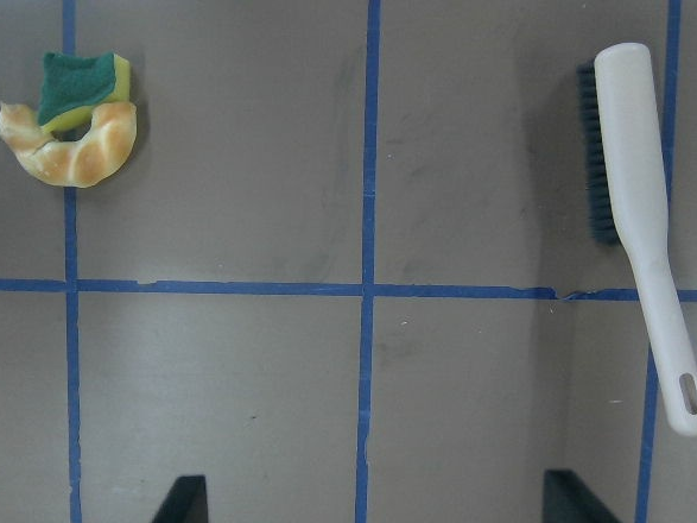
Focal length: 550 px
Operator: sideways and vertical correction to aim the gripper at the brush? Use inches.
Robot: Right: 8.3 inches and up: 3.1 inches
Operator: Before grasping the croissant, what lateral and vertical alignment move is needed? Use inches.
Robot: Left: 8.2 inches and up: 5.4 inches
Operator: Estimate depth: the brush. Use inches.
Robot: About 15.4 inches
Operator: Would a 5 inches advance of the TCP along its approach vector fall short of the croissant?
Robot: Yes
